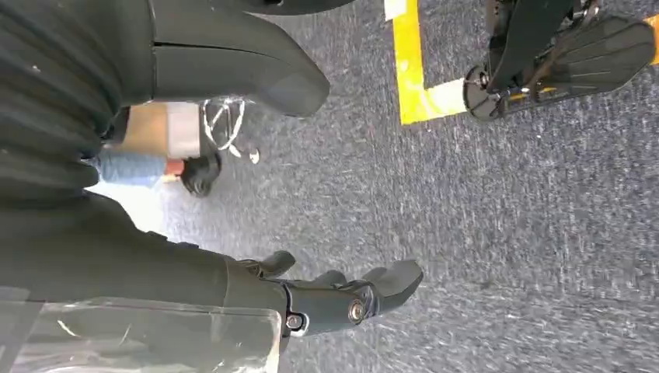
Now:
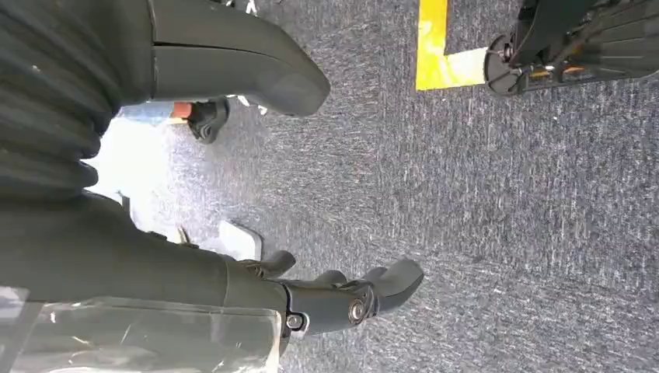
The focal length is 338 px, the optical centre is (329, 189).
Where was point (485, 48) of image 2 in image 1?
[462, 79]
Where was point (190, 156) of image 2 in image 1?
[185, 211]
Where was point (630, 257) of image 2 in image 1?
[639, 265]
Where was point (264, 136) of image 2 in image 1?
[258, 184]
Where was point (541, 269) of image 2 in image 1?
[552, 288]
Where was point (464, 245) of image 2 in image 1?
[470, 273]
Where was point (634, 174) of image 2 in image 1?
[625, 182]
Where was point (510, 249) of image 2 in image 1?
[517, 270]
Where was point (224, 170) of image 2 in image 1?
[221, 222]
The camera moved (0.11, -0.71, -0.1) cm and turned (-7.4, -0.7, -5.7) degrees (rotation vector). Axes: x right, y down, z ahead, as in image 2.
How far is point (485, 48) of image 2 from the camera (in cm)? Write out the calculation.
Match in image 1: (462, 79)
Lens distortion: small
With the camera's turn undone = (462, 79) rotated by (7.4, 0.7, 5.7) degrees = (487, 43)
Shift in y = 43 − 48 = -5 px, too small to triangulate
Depth by eye ≈ 57.9 cm
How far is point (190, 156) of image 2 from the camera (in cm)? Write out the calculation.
Match in image 1: (185, 211)
Lens distortion: small
With the camera's turn undone = (185, 211) rotated by (7.4, 0.7, 5.7) degrees = (190, 153)
Shift in y = 153 − 156 = -3 px, too small to triangulate
Depth by eye ≈ 158.9 cm
